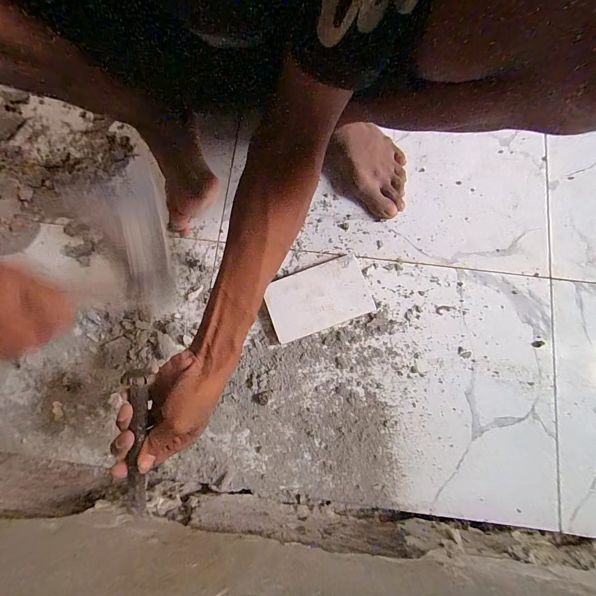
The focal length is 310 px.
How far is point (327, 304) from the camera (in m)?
0.436
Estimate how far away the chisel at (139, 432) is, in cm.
30.1
